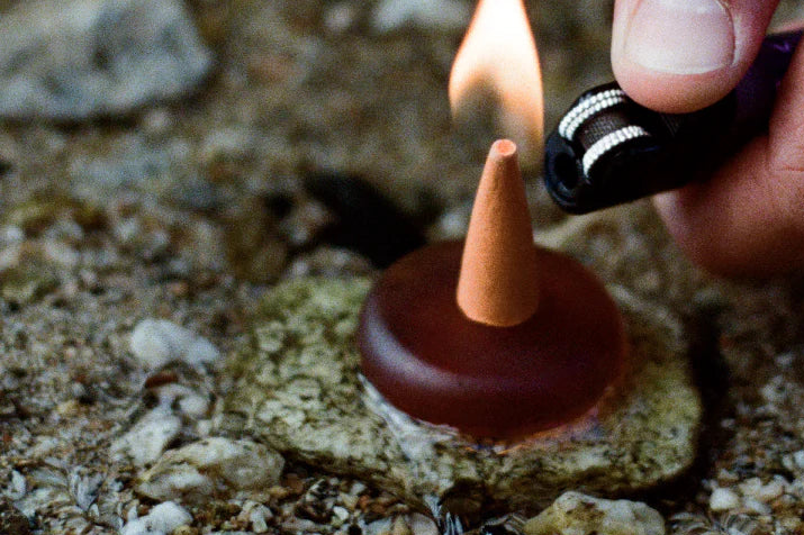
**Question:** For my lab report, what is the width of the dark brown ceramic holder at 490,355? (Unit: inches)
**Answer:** 1.4 in.

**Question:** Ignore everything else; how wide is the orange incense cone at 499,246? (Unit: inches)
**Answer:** 0.4 in.

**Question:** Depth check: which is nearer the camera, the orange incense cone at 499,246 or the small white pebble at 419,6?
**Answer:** The orange incense cone.

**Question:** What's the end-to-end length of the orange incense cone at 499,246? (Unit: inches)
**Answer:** 1.0 in.

